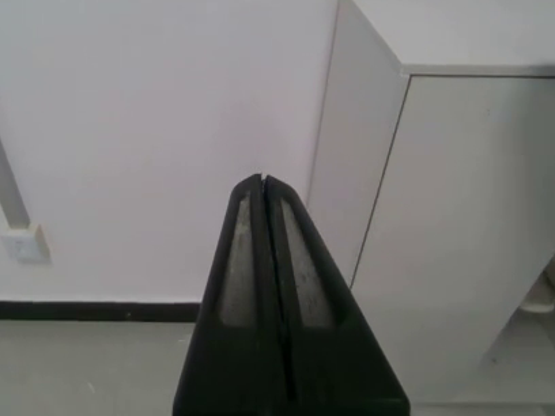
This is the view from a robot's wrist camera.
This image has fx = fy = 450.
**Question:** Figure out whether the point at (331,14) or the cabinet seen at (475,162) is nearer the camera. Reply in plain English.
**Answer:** The cabinet seen at (475,162), by the look of it.

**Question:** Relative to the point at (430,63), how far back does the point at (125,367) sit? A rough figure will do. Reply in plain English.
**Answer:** 0.47 m more distance.

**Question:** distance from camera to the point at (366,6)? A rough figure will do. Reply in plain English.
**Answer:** I'd estimate 0.46 m.

